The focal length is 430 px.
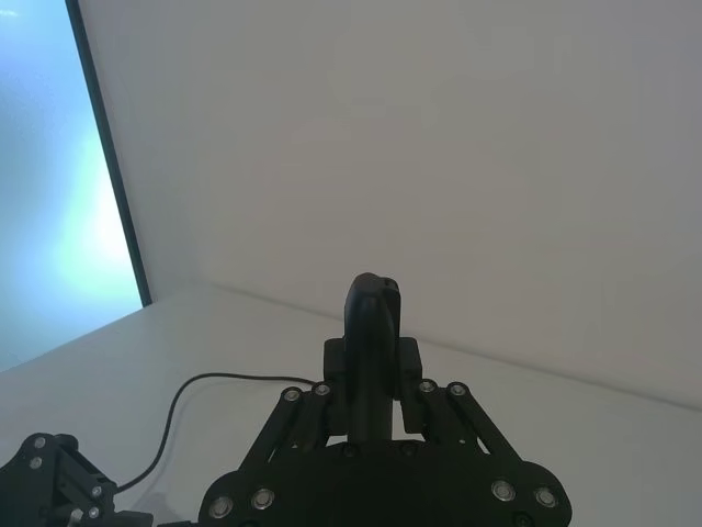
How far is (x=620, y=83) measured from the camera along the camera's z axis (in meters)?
0.41

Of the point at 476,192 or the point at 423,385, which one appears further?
the point at 476,192

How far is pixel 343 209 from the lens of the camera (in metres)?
0.63

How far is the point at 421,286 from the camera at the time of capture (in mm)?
611

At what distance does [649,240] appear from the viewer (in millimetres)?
441

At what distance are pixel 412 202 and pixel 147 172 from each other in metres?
0.57

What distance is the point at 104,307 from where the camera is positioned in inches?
39.59

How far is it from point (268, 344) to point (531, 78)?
47.9 cm

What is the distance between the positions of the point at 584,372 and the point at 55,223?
39.60 inches

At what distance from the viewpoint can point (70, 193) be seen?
88.2 centimetres

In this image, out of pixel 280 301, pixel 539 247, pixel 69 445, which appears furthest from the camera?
pixel 280 301

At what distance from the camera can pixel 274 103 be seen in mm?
627

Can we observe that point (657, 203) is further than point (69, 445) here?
Yes

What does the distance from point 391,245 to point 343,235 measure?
0.261 ft

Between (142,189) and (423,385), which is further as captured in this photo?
(142,189)

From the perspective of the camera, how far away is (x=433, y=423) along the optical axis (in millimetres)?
133

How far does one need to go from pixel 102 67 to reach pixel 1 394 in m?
0.59

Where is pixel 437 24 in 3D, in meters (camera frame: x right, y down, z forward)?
(0.093, -0.264, 0.473)

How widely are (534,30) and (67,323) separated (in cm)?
108.2

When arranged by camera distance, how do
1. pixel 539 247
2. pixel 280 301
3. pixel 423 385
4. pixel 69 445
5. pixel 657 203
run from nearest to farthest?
pixel 423 385 < pixel 69 445 < pixel 657 203 < pixel 539 247 < pixel 280 301

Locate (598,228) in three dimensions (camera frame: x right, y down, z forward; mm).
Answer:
(264, -37, 462)

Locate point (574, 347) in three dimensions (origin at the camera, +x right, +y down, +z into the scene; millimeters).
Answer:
(272, 103, 528)

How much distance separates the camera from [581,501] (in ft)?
1.28
